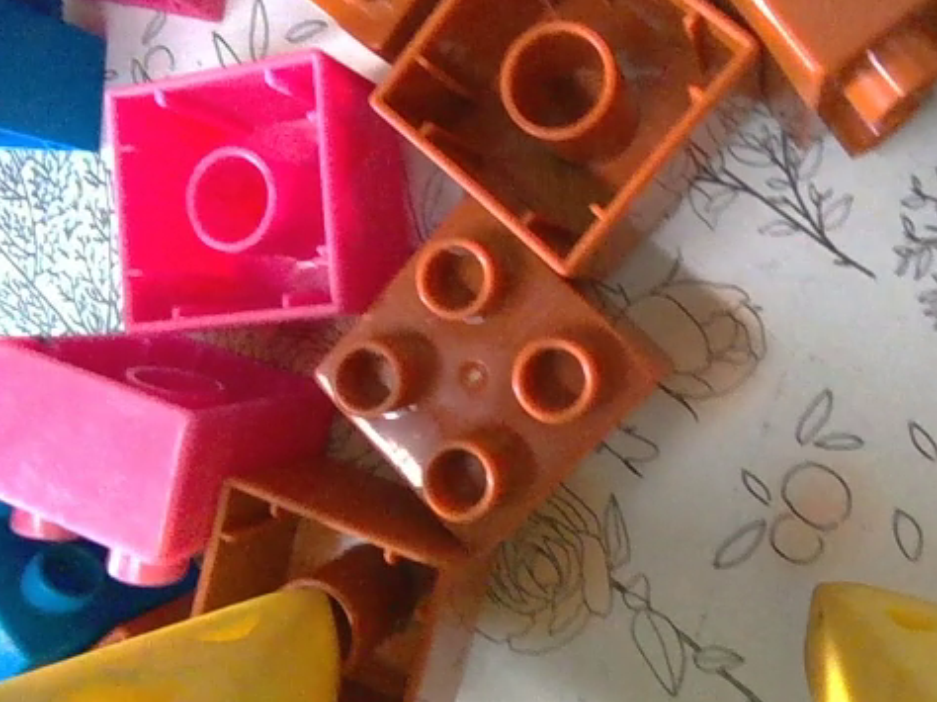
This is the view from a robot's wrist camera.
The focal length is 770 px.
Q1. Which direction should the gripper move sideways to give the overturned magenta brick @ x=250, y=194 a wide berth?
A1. right

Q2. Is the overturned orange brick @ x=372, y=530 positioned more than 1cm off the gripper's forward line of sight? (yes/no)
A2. Yes

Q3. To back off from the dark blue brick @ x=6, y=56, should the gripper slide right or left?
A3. right

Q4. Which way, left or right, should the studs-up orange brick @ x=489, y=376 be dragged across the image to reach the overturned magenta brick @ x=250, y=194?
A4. left

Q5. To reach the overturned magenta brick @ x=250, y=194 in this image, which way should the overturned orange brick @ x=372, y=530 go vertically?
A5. up

